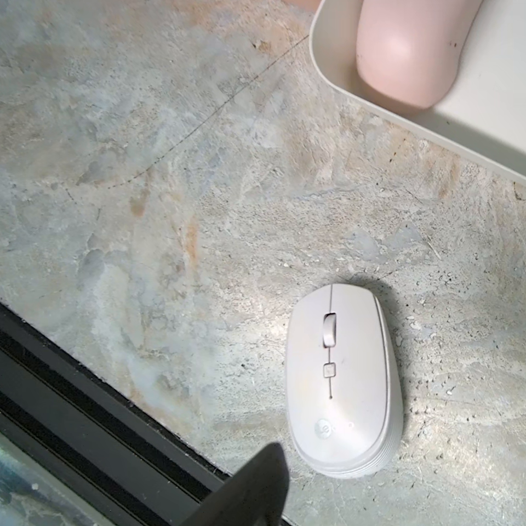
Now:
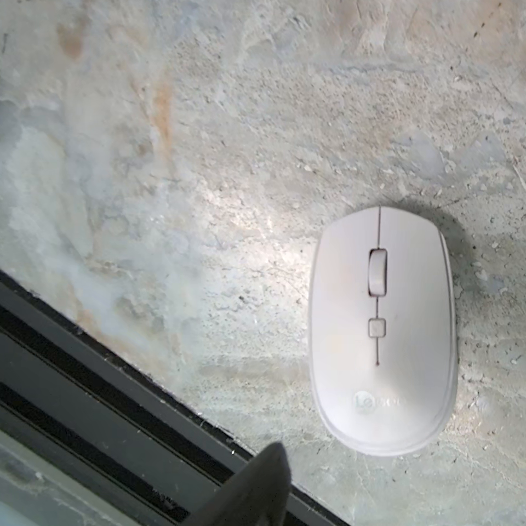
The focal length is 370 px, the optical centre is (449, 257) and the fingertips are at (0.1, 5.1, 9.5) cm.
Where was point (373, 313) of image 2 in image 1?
[327, 360]
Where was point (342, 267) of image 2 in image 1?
[306, 329]
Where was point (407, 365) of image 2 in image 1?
[352, 396]
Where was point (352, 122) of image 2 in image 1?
[314, 229]
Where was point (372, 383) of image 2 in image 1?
[328, 413]
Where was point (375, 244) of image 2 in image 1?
[328, 310]
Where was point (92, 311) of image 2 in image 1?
[140, 388]
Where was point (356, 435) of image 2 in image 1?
[320, 457]
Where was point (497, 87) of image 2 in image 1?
[409, 191]
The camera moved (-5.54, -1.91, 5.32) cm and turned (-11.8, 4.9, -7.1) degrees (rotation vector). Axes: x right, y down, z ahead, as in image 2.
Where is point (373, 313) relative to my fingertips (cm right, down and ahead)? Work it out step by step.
In image 1: (327, 360)
Lens distortion: small
Without the rotation = (327, 360) rotated by (11.8, -4.9, 7.1) degrees = (288, 266)
Disparity in x = 288 - 373 = -85 px
Pixels from centre = 288 - 449 = -161 px
Depth = (focal length · move right - pixels from centre · move ahead) / disparity = (370 · (-5.54) - (-161) · 5.32) / (-85) = (-2049.8 - (-856.52)) / (-85) = -1193.28 / (-85) = 14.0 cm
Right of the camera = (x - centre x) · depth / focal length = (373 - 449) · 14.0 / 370 = -2.9 cm
Down from the camera = (y - centre y) · depth / focal length = (313 - 257) · 14.0 / 370 = 2.1 cm
From the fingertips = (right, down, depth) - fingertips = (-2.9, 2.1, 14.0) - (0.1, 5.1, 9.5) = (-3.0, -3.0, 4.5) cm
Between the fingers? no
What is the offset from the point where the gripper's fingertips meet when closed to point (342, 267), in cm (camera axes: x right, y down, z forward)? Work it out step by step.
In image 1: (306, 329)
Lens distortion: small
Without the rotation = (306, 329) rotated by (11.8, -4.9, 7.1) degrees = (267, 233)
Disparity in x = 267 - 342 = -75 px
Pixels from centre = 267 - 449 = -182 px
Depth = (focal length · move right - pixels from centre · move ahead) / disparity = (370 · (-5.54) - (-182) · 5.32) / (-75) = (-2049.8 - (-968.24)) / (-75) = -1081.56 / (-75) = 14.4 cm
Right of the camera = (x - centre x) · depth / focal length = (342 - 449) · 14.4 / 370 = -4.2 cm
Down from the camera = (y - centre y) · depth / focal length = (267 - 257) · 14.4 / 370 = 0.4 cm
From the fingertips = (right, down, depth) - fingertips = (-4.2, 0.4, 14.4) - (0.1, 5.1, 9.5) = (-4.3, -4.7, 4.9) cm
Between the fingers? no
